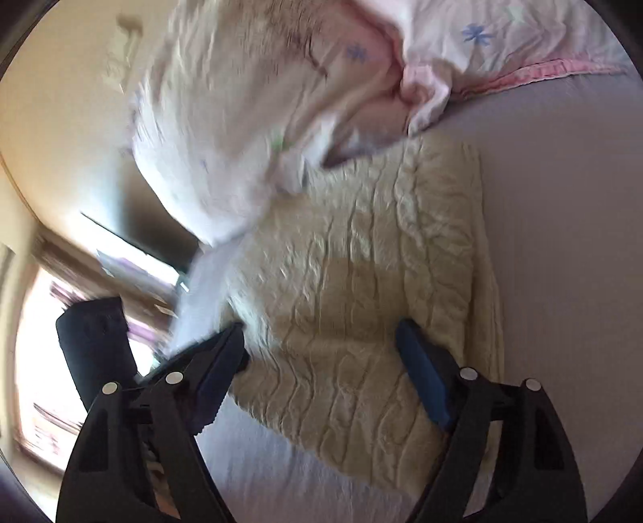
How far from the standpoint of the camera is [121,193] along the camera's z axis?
72.7cm

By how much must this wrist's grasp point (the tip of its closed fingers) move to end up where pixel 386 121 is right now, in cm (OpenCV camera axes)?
(6.7, -17.9, 8.7)

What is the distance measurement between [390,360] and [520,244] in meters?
0.093

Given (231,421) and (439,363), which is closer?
(439,363)

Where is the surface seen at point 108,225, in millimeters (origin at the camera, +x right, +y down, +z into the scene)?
(-999, -171, 849)

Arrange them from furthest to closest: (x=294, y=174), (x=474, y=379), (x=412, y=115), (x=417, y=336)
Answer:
(x=294, y=174)
(x=412, y=115)
(x=417, y=336)
(x=474, y=379)

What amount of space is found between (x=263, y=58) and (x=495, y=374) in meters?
0.311

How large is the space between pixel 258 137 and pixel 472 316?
277 millimetres

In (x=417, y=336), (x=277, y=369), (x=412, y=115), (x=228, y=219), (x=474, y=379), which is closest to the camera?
(x=474, y=379)

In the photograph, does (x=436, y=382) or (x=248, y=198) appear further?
(x=248, y=198)

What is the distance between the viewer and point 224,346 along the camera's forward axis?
0.090 metres

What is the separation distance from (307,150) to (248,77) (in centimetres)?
11.3

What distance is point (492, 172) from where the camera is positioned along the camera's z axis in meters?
0.126

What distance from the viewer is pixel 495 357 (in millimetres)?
86

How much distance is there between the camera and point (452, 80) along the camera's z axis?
0.158 meters

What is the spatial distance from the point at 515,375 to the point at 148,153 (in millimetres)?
548

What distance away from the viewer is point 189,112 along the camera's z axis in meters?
0.241

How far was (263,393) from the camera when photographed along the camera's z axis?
0.132m

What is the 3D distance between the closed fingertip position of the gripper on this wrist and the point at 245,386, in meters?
0.067

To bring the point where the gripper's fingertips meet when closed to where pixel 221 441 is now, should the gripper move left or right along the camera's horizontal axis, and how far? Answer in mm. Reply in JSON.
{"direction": "left", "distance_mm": 111}

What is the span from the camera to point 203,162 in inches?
12.00

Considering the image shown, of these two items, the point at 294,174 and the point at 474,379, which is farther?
the point at 294,174

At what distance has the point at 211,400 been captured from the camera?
2.82 inches

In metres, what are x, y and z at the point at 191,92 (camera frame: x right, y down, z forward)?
(-0.155, -0.206, 0.219)

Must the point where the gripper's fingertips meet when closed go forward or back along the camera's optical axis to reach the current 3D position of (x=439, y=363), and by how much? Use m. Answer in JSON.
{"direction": "back", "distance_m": 0.051}

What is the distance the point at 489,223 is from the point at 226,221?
0.403 metres

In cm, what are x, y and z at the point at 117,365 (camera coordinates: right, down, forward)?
(-16.1, 8.2, 13.5)
